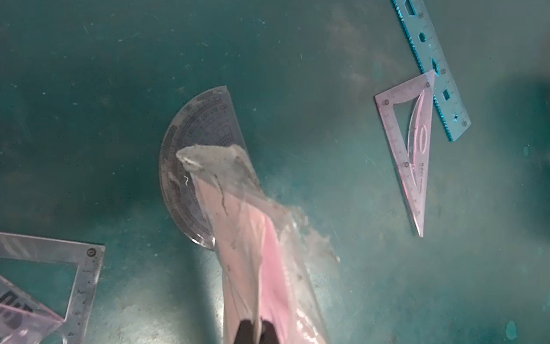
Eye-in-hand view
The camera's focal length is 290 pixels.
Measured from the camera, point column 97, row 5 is 15 cm away.
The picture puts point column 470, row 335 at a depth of 28 cm.
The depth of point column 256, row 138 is 19 cm.
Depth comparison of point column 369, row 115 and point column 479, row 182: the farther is point column 479, row 182.
